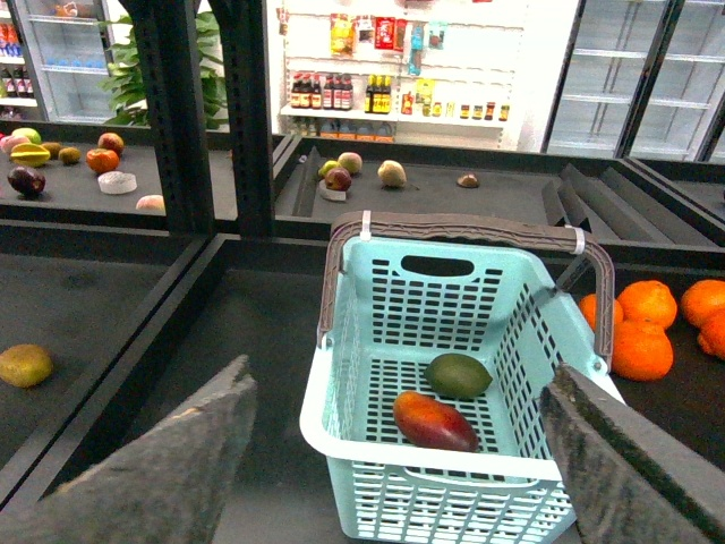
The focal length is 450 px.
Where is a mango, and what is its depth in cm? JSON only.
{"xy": [434, 421], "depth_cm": 52.6}
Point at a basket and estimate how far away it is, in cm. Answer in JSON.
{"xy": [453, 375], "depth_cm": 59.6}
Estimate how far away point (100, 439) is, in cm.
52.5
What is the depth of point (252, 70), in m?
0.805
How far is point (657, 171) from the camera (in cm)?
165.6
